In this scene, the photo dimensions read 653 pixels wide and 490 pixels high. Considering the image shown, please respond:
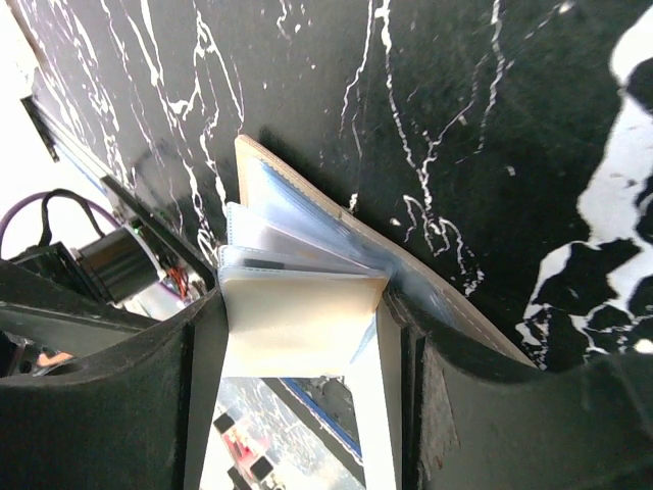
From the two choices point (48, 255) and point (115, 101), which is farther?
point (48, 255)

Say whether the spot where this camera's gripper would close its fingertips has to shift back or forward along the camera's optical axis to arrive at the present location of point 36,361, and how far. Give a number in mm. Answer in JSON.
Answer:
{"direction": "forward", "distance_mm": 40}

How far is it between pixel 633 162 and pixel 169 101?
20.2 cm

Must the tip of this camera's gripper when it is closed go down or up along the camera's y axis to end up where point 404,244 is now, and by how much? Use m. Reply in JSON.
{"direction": "up", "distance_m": 0.018}

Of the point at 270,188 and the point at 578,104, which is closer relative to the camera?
the point at 578,104

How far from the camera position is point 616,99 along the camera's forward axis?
0.072 meters

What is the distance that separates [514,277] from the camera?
0.108 m

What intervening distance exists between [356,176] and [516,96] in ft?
0.192

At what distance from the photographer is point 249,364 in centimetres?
16.1

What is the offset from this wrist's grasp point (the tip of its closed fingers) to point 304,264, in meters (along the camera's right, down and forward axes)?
(0.000, -0.011, -0.013)

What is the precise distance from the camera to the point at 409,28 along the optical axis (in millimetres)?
93

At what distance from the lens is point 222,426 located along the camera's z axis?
74.7 centimetres

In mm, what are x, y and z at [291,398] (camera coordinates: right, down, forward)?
(-29, 123, 328)

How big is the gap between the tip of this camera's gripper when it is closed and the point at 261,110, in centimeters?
7.1

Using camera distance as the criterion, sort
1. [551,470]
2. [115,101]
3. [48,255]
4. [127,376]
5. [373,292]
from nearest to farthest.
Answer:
[551,470] < [127,376] < [373,292] < [115,101] < [48,255]

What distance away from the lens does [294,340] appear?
0.154 meters

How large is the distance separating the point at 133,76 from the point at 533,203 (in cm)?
22.5

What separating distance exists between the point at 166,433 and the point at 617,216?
4.00 inches

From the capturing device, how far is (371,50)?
104 millimetres

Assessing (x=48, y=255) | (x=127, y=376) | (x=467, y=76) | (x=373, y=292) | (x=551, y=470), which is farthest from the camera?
(x=48, y=255)

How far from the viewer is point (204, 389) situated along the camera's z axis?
10.6 cm

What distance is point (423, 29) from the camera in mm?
91

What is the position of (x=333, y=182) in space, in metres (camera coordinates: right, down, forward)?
(0.002, -0.024, 0.144)

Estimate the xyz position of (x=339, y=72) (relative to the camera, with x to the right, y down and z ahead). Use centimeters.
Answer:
(0.3, -5.1, 11.5)

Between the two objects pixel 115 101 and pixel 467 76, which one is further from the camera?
pixel 115 101

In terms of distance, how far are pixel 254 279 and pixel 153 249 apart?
270 mm
